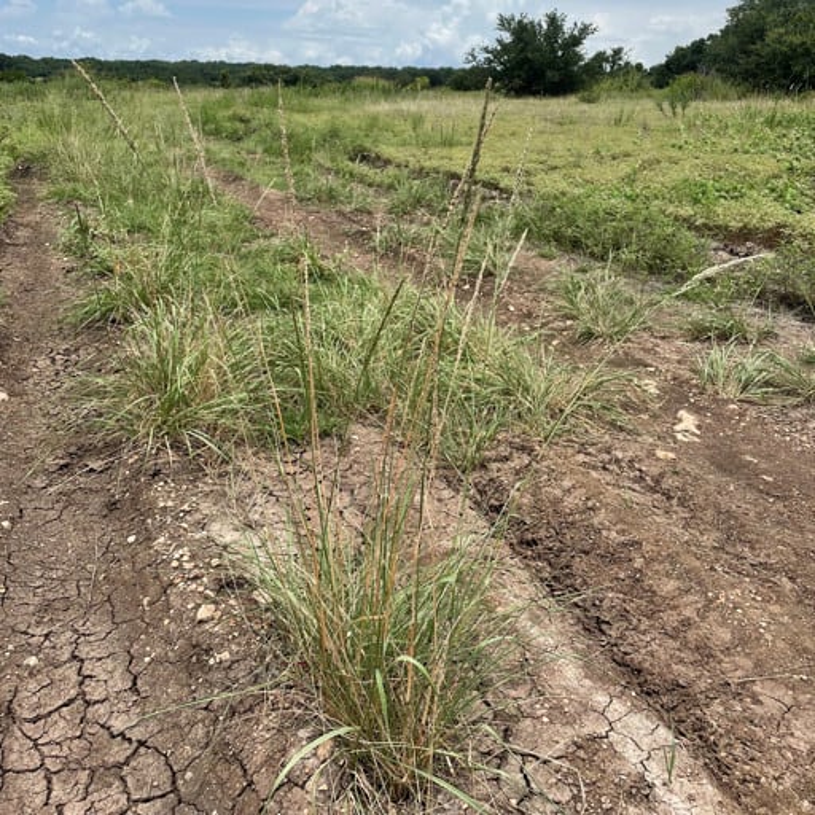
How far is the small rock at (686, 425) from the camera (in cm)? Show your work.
Edge pixels: (685, 409), (685, 442)
True size ~ 12.7 cm
Size in pixels = 442 - 409 = 33 px
Focal length ~ 730 px
Depth = focal length * true size / size in pixels = 730 * 12.7 / 33 = 280.9 cm
